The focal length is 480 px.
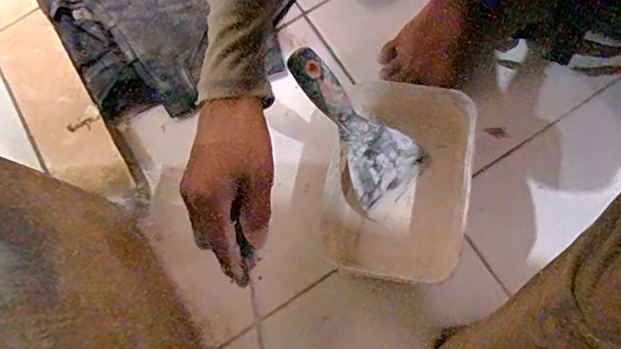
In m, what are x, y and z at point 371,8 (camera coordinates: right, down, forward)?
(0.082, -0.219, 0.616)

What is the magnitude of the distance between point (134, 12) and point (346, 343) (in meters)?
0.484

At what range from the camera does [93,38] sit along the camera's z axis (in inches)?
24.91

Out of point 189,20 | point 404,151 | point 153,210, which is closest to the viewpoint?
point 404,151

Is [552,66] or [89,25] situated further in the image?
[89,25]

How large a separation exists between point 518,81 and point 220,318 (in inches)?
17.17

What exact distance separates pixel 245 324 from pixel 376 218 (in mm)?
180

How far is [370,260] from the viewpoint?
1.704ft

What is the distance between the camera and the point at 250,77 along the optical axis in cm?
36.8

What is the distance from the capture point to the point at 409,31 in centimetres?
56.5

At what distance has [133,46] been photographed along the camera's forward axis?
24.46 inches

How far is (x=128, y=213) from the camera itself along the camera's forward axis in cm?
55.9

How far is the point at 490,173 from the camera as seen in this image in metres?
0.528

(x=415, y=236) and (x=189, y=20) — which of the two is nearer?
(x=415, y=236)

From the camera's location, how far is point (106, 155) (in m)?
0.590

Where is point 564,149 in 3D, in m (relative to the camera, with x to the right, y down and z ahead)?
(0.294, -0.028, 0.517)

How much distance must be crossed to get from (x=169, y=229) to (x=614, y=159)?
1.655ft

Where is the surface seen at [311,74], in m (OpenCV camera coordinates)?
(0.002, -0.089, 0.424)

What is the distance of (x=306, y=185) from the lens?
1.818 ft

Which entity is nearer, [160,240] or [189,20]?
[160,240]

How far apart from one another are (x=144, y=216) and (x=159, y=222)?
1.8cm

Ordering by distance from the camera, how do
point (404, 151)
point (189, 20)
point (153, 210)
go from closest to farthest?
point (404, 151), point (153, 210), point (189, 20)

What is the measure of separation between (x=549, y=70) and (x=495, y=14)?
0.095 meters
